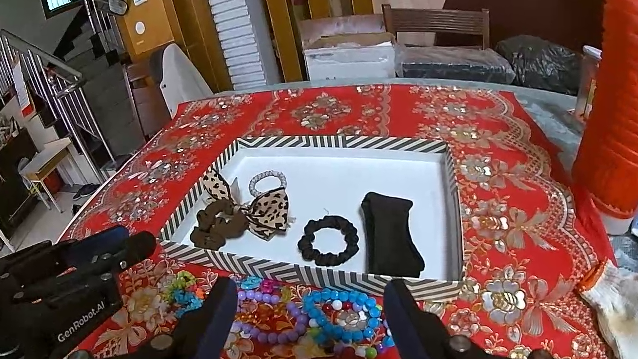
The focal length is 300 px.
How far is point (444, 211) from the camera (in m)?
0.324
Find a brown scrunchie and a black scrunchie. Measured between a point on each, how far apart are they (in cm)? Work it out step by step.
Brown scrunchie: at (213, 230), depth ≈ 33.9 cm
Black scrunchie: at (311, 254), depth ≈ 30.1 cm
Gap across the image ≈ 11.6 cm
Depth gap = 33.9 - 30.1 = 3.8 cm
Total distance = √(gap across the image² + depth gap²) = √(11.6² + 3.8²) = 12.2 cm
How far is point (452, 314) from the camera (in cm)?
23.3
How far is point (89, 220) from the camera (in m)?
0.458
